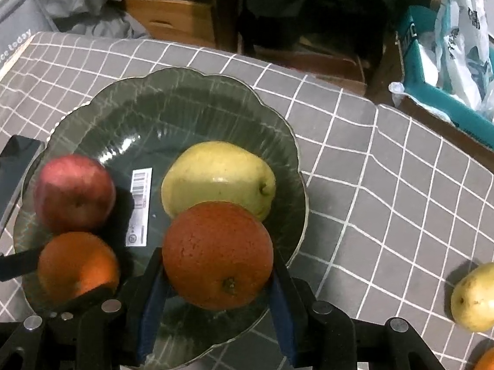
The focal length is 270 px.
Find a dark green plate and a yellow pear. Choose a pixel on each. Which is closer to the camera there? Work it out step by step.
Dark green plate: at (141, 122), depth ≈ 25.9 cm
Yellow pear: at (211, 169), depth ≈ 16.3 cm
Comparison: 16.3 < 25.9
Answer: yellow pear
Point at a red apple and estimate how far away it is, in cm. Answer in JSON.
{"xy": [73, 191], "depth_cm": 18.3}
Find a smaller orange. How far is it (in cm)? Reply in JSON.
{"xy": [76, 262], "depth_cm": 16.0}
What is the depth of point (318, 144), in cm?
22.0
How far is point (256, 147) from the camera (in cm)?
19.6
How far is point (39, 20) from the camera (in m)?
0.36
